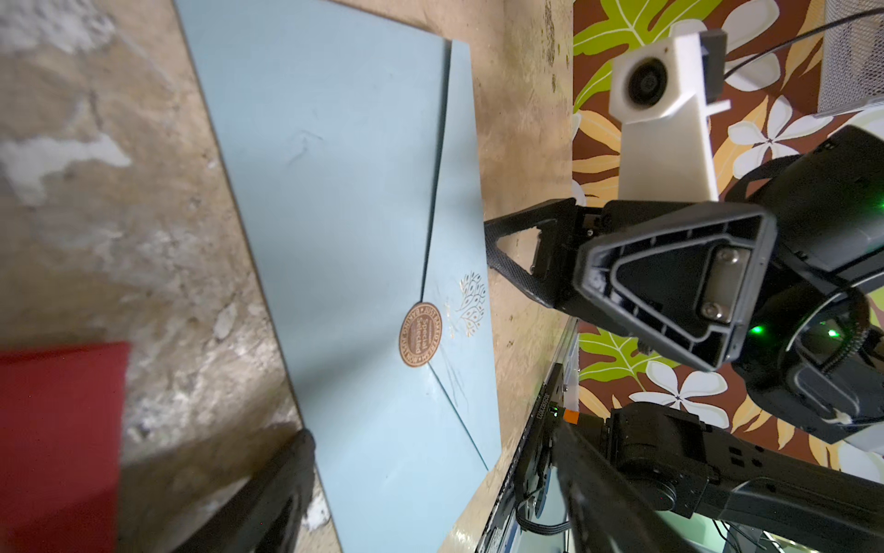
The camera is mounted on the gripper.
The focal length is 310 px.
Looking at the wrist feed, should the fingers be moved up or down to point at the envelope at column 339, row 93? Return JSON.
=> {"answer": "up"}
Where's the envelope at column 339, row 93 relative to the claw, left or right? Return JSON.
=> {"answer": "left"}
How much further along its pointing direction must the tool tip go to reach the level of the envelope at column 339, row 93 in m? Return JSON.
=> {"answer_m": 0.051}
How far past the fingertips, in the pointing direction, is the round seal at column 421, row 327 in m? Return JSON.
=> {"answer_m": 0.058}
